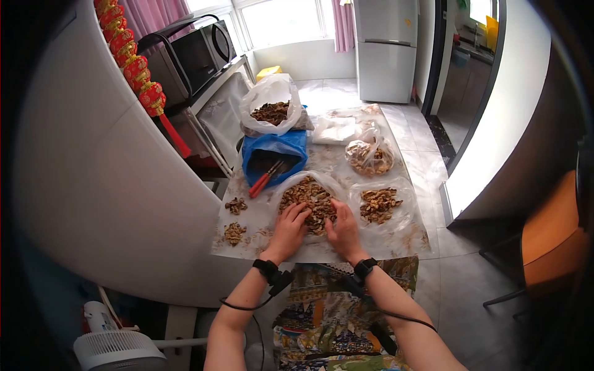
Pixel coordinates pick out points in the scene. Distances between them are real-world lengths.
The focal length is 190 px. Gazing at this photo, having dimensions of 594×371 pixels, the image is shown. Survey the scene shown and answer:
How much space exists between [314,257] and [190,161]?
1097 mm

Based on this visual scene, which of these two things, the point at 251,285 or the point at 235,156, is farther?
the point at 235,156

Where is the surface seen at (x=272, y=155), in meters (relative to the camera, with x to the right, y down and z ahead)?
(-0.095, -0.093, 0.600)

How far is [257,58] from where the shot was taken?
192.0 centimetres

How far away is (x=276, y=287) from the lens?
380 millimetres

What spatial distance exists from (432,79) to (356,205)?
155.6cm

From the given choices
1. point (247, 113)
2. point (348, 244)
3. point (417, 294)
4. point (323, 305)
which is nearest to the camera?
point (348, 244)

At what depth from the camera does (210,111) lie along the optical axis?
684 millimetres

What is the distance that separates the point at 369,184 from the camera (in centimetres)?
46.7

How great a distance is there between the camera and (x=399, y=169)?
0.559m

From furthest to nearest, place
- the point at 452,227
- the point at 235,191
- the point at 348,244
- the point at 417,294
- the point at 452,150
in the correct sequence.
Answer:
the point at 452,150 > the point at 452,227 > the point at 417,294 > the point at 235,191 > the point at 348,244

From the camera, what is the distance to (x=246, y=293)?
32.8cm

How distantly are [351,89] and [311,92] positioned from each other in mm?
448

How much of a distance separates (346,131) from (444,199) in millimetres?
877

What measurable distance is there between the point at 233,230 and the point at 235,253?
0.226 ft

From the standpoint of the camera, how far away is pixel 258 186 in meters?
0.567

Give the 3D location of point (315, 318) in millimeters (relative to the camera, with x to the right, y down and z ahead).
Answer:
(37, 371, 430)

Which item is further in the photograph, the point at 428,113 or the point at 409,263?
the point at 428,113

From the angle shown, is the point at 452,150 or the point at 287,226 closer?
the point at 287,226

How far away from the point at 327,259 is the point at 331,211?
13.5cm

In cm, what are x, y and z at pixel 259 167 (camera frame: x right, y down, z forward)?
(-13.9, -5.6, 60.0)

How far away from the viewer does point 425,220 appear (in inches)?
38.35

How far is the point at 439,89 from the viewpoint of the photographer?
1217 mm
